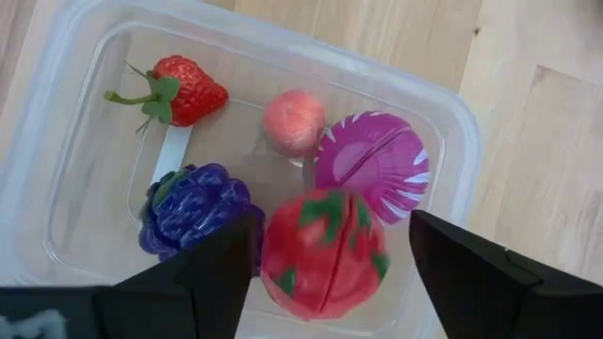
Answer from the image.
**Tell me whether the tupperware needs to go down or up in the image to reach the strawberry at x=187, y=95.**
up

**Horizontally, is the tupperware to the left or right of the gripper in the frame?**
left

**Please say whether the tupperware appears left or right of the strawberry at x=187, y=95 in the photo.**
left

